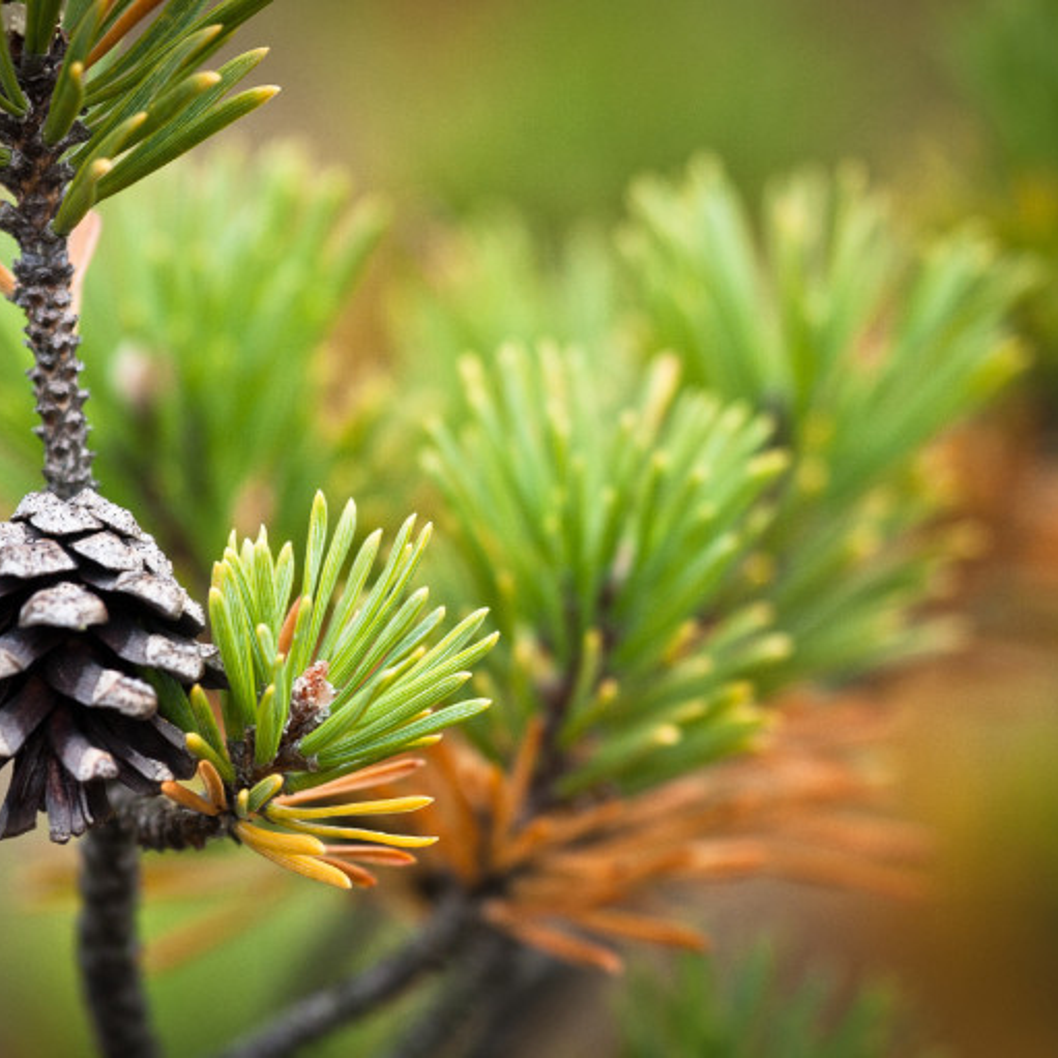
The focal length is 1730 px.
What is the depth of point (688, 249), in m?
0.303
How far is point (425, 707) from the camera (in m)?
0.196
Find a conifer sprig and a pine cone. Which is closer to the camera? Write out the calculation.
Conifer sprig: pixel (611, 557), depth ≈ 25.1 cm
Pine cone: pixel (54, 665), depth ≈ 19.4 cm
Depths: 19.4 < 25.1
Closer: pine cone
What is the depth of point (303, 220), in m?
0.315
